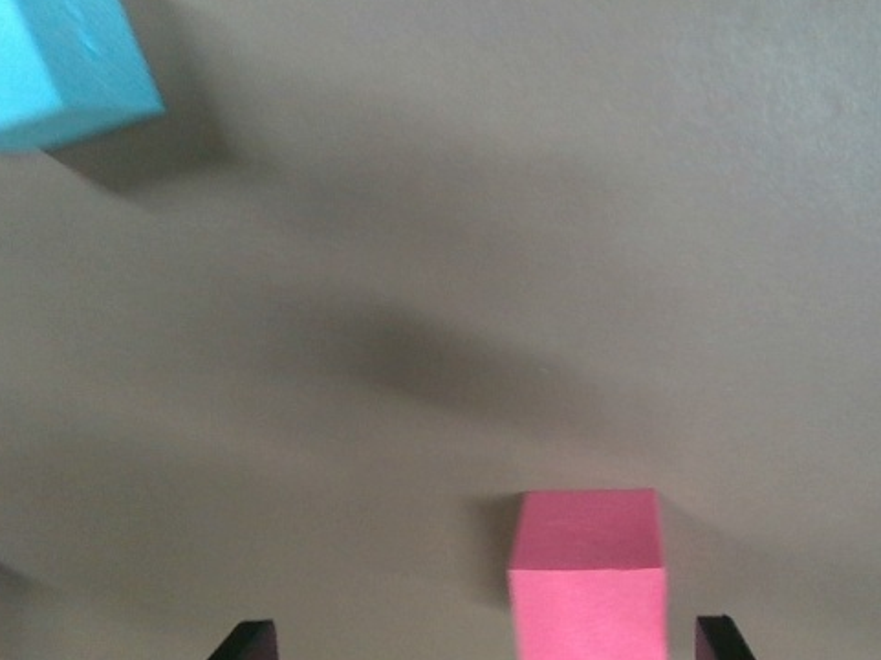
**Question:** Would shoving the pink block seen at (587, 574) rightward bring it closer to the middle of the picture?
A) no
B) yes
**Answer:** A

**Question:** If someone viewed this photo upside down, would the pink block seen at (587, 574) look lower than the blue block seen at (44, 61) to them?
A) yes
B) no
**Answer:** B

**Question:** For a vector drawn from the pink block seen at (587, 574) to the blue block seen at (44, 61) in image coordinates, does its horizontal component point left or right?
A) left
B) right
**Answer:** A

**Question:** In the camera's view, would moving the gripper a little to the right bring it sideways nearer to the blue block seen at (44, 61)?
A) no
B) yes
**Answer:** A

